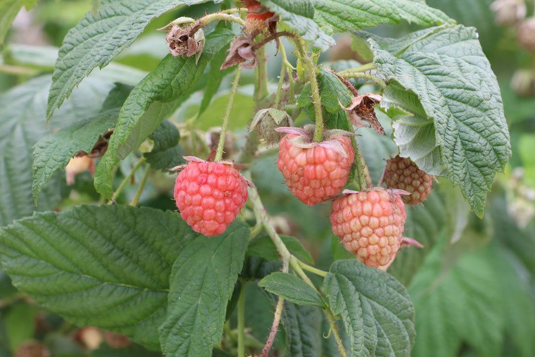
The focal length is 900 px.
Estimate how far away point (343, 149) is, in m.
0.24
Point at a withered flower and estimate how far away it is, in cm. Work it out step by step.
Pixel: (364, 111)
Opposite edges: (354, 96), (381, 134)
Size in the image = √((381 - 354)² + (134 - 96)²) = 47 px
True size ≈ 1.3 cm
Distance from the camera = focal length · true size / size in the image = 900 · 1.3 / 47 = 24.9 cm
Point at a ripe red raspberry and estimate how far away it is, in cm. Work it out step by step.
Pixel: (314, 164)
Opposite edges: (276, 129), (345, 183)
Size in the image = √((345 - 276)² + (183 - 129)²) = 88 px
True size ≈ 2.3 cm
Distance from the camera = focal length · true size / size in the image = 900 · 2.3 / 88 = 23.5 cm
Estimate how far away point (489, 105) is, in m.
0.24
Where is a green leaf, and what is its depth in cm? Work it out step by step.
Pixel: (455, 104)
Opposite edges: (425, 36), (482, 213)
Size in the image = √((482 - 425)² + (213 - 36)²) = 186 px
True size ≈ 4.9 cm
Distance from the camera = focal length · true size / size in the image = 900 · 4.9 / 186 = 23.7 cm
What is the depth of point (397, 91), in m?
0.24
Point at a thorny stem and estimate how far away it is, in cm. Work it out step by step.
Pixel: (227, 116)
Opposite edges: (217, 160), (238, 66)
Size in the image = √((238 - 217)² + (160 - 66)²) = 96 px
True size ≈ 2.7 cm
Distance from the camera = focal length · true size / size in the image = 900 · 2.7 / 96 = 25.3 cm
